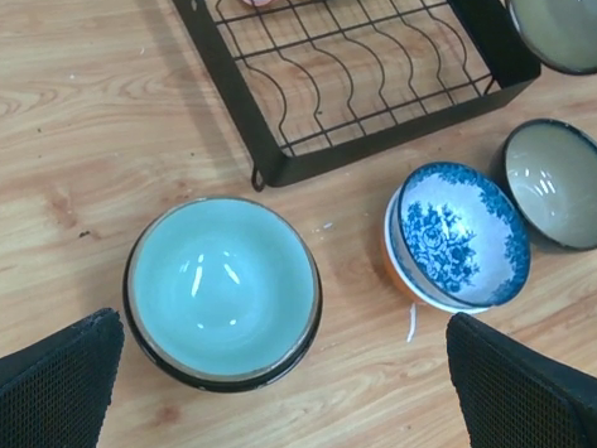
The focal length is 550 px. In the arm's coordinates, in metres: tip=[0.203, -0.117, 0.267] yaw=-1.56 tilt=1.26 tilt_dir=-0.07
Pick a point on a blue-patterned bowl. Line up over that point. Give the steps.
Blue-patterned bowl: pixel (462, 236)
Going straight down, the gripper lands at: (188, 406)
Gap right in the image ≈ 0.214 m
Gap up in the image ≈ 0.145 m
Image right, in the arm's axes = (cos(yaw), sin(yaw)) = (cos(-1.56), sin(-1.56)) = (0.011, -1.000)
Image up, in the arm's axes = (-sin(yaw), cos(yaw)) = (1.000, 0.011)
Move = gap right × image right + gap up × image up = 0.214 × (0.011, -1.000) + 0.145 × (1.000, 0.011) = (0.147, -0.212) m
Target = tip + move = (0.203, -0.117) + (0.147, -0.212) = (0.350, -0.329) m
Distance to move = √(0.147² + (-0.212)²) = 0.258 m
Already lined up (within 0.02 m)? 0.258 ≥ 0.02, so no
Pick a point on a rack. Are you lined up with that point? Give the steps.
Rack: pixel (362, 66)
Going straight down, the gripper lands at: (188, 406)
Gap right in the image ≈ 0.141 m
Gap up in the image ≈ 0.325 m
Image right, in the arm's axes = (cos(yaw), sin(yaw)) = (cos(-1.56), sin(-1.56)) = (0.011, -1.000)
Image up, in the arm's axes = (-sin(yaw), cos(yaw)) = (1.000, 0.011)
Move = gap right × image right + gap up × image up = 0.141 × (0.011, -1.000) + 0.325 × (1.000, 0.011) = (0.327, -0.137) m
Target = tip + move = (0.203, -0.117) + (0.327, -0.137) = (0.530, -0.254) m
Distance to move = √(0.327² + (-0.137)²) = 0.355 m
Lined up (within 0.02 m)? 0.355 ≥ 0.02, so no
